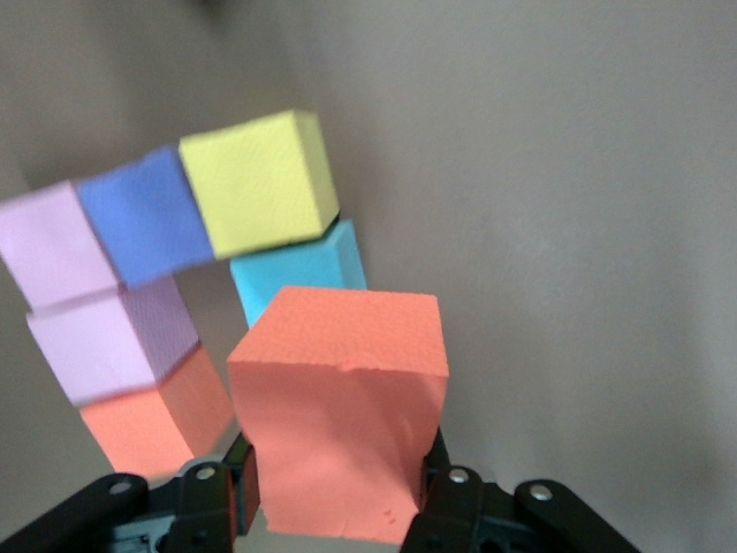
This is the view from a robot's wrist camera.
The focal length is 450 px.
**Estimate depth: the orange matte foam cube at <342, 425>.**
4.7in

**Is distance camera to the point at <431, 351> smaller than 3.4in?**
no

**Check if the point at <30, 115> is closer to camera than the point at <103, 479>.**
no

**What is the depth separation between the point at <537, 537> and the point at <92, 50>, the farther of the two?**
6.6in

